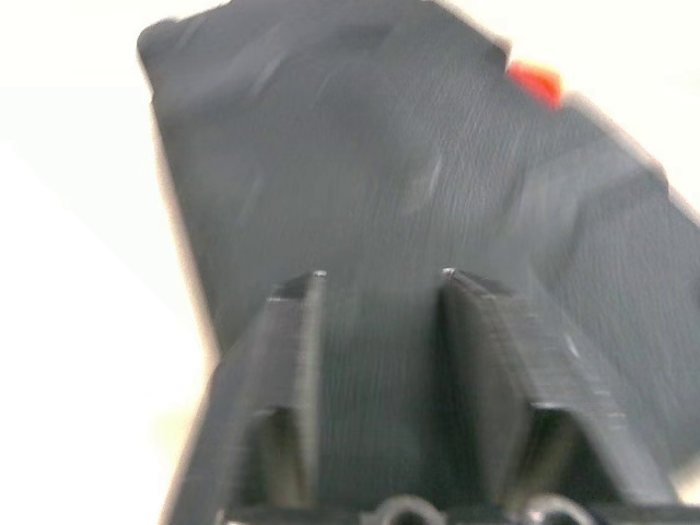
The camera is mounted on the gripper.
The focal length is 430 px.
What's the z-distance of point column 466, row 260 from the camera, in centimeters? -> 11.0
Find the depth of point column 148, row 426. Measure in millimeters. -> 113
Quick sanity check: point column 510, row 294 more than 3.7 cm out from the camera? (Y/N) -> Y.
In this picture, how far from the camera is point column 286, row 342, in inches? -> 2.7
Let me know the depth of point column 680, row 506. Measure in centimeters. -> 5.7
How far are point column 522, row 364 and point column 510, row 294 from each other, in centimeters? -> 1.6
